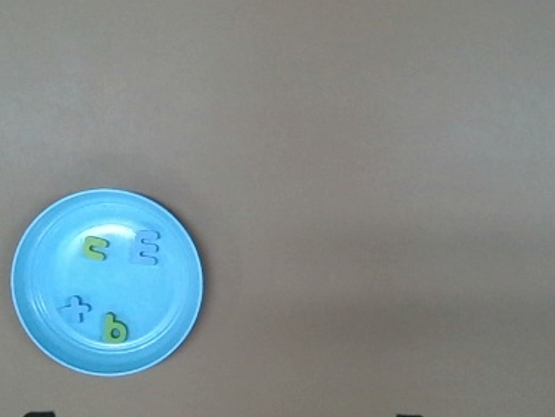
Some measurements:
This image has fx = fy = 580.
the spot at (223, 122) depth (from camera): 61.9 centimetres
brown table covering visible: Yes
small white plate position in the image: No small white plate in view
